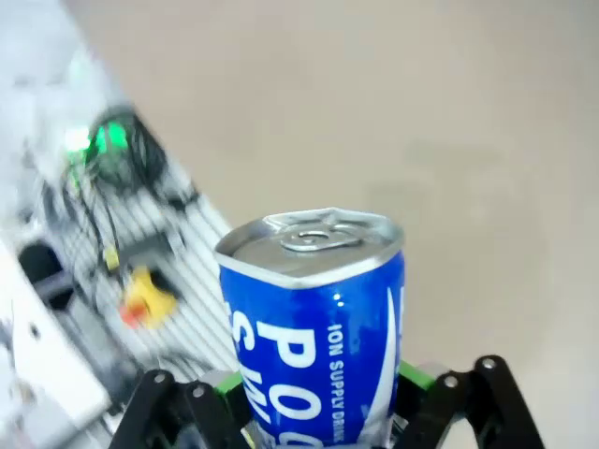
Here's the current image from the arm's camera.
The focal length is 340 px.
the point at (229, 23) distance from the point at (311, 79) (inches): 4.2
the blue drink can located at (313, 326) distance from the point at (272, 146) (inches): 10.0
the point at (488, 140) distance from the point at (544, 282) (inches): 5.3
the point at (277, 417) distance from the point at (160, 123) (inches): 13.7
